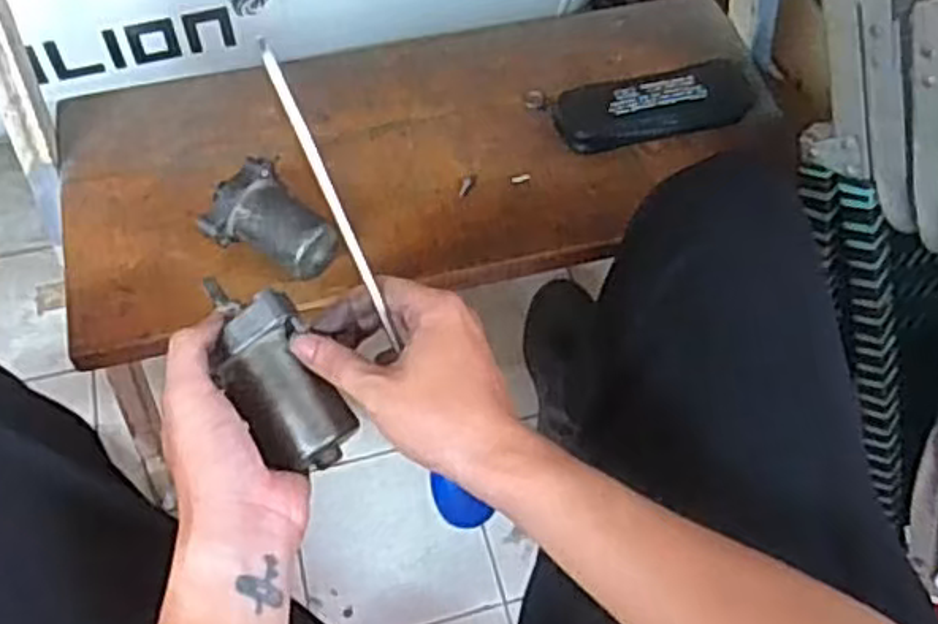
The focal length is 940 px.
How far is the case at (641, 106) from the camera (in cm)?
82.3
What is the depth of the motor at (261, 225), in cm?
71.5
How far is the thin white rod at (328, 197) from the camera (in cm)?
47.7
